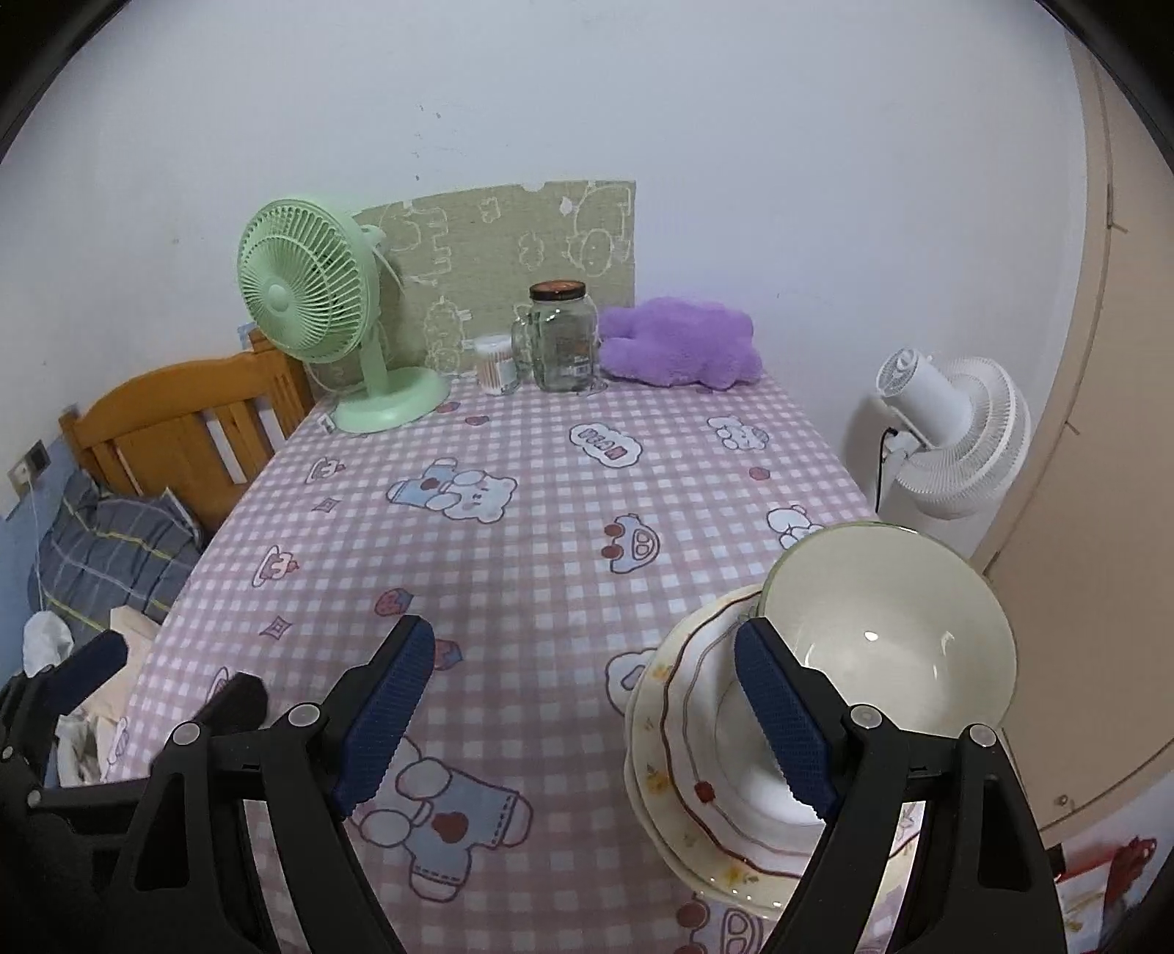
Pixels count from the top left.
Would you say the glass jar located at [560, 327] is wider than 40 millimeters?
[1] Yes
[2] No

[1]

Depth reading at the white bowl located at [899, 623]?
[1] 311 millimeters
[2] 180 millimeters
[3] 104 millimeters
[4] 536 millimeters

[2]

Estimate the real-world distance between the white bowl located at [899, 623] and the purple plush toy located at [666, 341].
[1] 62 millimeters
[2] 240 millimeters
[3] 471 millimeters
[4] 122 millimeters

[3]

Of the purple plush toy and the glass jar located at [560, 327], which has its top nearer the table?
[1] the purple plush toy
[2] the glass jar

[1]

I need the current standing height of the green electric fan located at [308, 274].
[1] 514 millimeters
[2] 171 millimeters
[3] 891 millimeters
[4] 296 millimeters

[4]

